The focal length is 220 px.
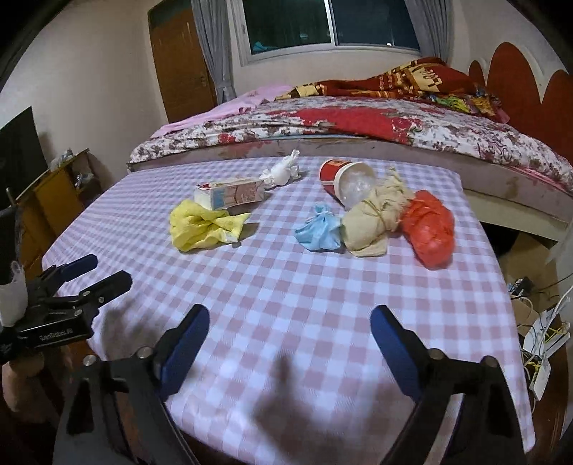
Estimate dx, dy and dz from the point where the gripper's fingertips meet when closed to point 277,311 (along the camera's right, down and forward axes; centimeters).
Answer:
(-1.2, 2.5, 7.3)

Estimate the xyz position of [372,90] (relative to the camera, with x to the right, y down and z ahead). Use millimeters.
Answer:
(519, -974, 1036)

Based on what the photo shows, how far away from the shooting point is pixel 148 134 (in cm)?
203.2

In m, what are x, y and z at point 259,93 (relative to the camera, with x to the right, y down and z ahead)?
(-0.232, -1.188, 1.382)

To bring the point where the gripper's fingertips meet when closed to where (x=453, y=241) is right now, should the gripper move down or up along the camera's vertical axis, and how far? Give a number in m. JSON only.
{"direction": "up", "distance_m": 0.042}

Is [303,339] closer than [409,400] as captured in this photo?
No

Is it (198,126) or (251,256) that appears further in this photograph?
(198,126)

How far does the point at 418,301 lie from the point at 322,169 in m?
0.242

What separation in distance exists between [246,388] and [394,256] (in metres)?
0.201

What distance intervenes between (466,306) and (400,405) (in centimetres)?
11.8

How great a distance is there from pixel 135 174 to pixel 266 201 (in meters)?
0.695

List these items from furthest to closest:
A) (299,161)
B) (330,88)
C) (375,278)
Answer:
(330,88), (299,161), (375,278)

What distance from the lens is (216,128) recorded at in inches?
23.54

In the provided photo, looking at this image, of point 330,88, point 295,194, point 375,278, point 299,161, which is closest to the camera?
point 375,278

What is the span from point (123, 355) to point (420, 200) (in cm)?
38.4

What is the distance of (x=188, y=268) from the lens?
267mm

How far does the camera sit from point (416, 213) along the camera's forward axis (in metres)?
0.212

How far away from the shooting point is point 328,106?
63.1 centimetres

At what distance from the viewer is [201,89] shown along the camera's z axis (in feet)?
5.612

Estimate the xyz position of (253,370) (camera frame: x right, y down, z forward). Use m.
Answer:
(-0.030, 0.103, 0.160)

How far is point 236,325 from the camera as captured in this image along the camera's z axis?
19.6 cm

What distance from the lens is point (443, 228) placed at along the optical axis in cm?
19.2

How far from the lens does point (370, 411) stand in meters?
0.118

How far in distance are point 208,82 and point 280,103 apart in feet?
4.793

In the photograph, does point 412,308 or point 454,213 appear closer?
point 412,308

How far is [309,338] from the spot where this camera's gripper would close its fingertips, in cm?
6.5

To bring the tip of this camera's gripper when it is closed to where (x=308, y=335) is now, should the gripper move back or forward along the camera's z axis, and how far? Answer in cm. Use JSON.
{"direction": "forward", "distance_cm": 5.0}
